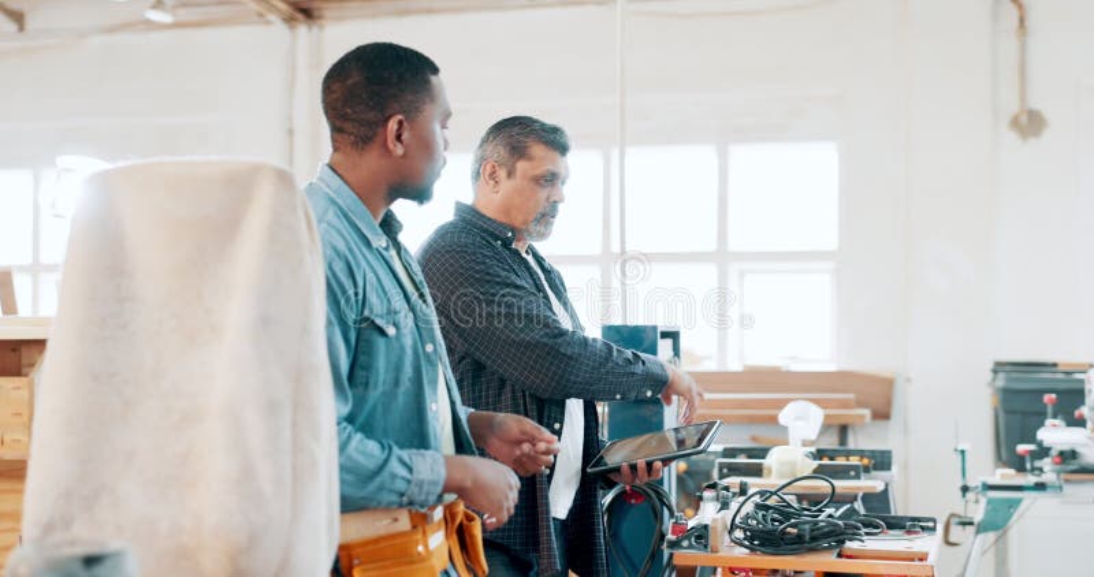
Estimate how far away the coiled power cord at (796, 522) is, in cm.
232.6
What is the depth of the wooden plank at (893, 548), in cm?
227.0
